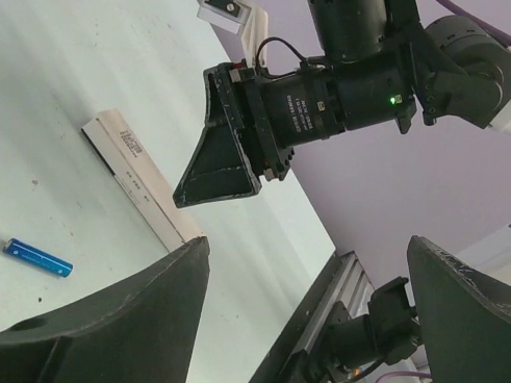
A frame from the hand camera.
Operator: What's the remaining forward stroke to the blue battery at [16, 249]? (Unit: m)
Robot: 0.055 metres
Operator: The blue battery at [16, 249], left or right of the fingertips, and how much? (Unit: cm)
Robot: Left 19.3 centimetres
